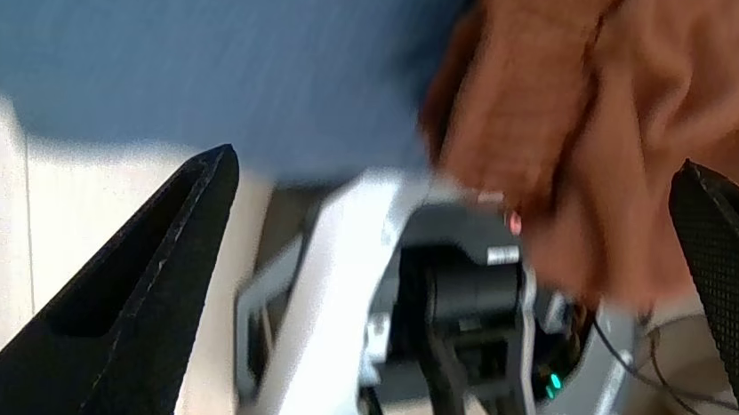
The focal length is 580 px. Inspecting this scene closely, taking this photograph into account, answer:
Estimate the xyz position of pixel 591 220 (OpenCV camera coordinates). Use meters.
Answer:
(0.060, 0.004, 0.151)

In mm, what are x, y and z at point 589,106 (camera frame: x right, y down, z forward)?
(56, -26, 143)

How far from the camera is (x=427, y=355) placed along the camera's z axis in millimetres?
717

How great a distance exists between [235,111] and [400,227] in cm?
39.9

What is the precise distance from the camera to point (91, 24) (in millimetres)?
153

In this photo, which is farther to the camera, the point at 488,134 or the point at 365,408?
the point at 365,408

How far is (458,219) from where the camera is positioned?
1.940 feet

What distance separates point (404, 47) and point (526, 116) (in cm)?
4.7

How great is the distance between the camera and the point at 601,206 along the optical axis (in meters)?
0.147

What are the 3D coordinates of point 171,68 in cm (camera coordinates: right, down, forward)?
(-5.6, -3.9, 16.6)

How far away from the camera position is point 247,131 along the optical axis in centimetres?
18.8

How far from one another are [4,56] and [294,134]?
0.083 metres

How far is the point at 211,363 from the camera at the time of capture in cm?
86.0

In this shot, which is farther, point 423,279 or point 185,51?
point 423,279

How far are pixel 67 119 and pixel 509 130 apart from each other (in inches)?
5.38

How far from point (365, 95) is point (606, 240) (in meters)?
0.083

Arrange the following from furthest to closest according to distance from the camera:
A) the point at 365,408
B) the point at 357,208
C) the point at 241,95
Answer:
the point at 365,408, the point at 357,208, the point at 241,95

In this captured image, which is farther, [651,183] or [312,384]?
[312,384]

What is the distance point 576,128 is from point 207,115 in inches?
4.32

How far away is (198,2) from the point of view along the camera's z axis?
0.148m

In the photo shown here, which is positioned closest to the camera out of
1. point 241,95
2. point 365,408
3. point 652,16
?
point 652,16

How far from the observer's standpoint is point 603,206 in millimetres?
147

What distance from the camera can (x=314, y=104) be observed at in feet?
0.593
